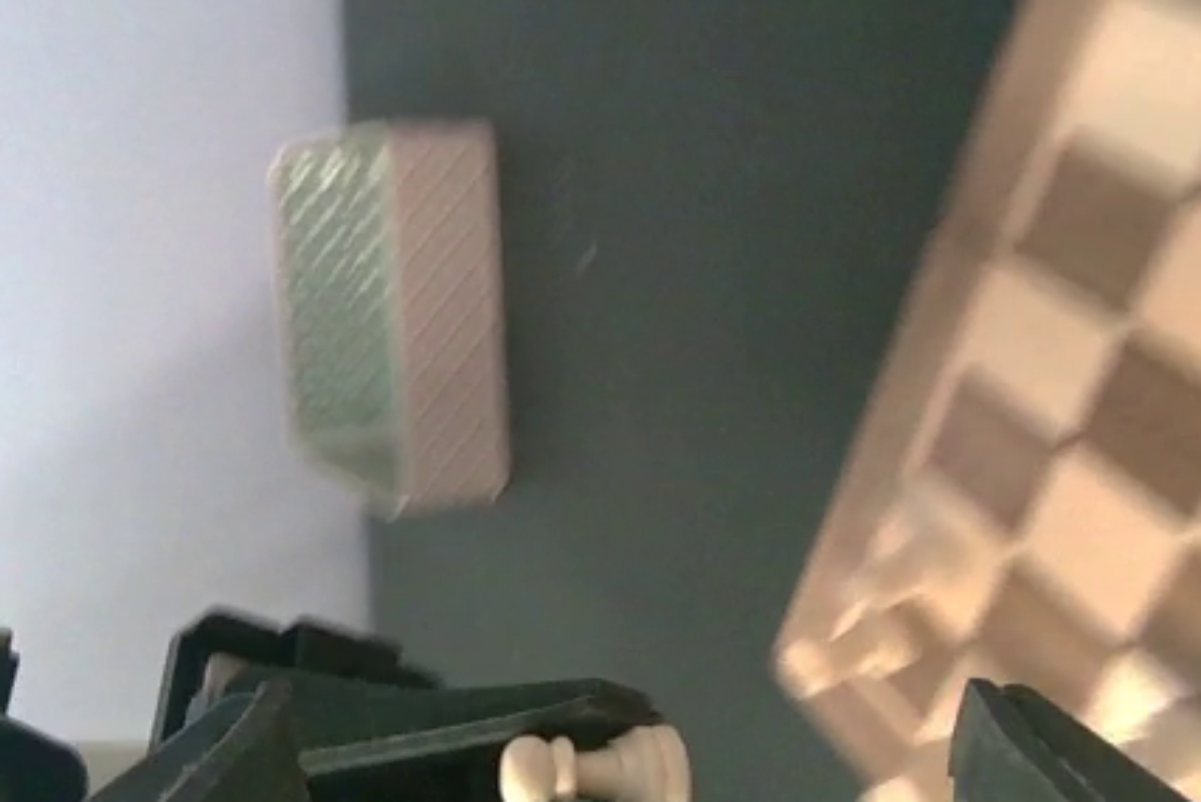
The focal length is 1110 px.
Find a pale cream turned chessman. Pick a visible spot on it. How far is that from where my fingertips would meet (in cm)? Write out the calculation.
Where the fingertips would meet: pixel (628, 746), depth ≈ 9.6 cm
Pale cream turned chessman: pixel (642, 769), depth ≈ 16.5 cm
Ahead = object depth - fingertip depth = 16.5 - 9.6 = 6.9 cm
Right of the fingertips ≈ 0.4 cm
Down from the fingertips ≈ 2.8 cm
Total distance = √(ahead² + right² + down²) = √(6.9² + 0.4² + 2.8²) = 7.5 cm
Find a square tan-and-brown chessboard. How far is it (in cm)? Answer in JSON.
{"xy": [1179, 465], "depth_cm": 20.8}
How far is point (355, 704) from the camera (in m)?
0.19
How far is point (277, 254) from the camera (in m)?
0.72
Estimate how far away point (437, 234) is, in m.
0.48
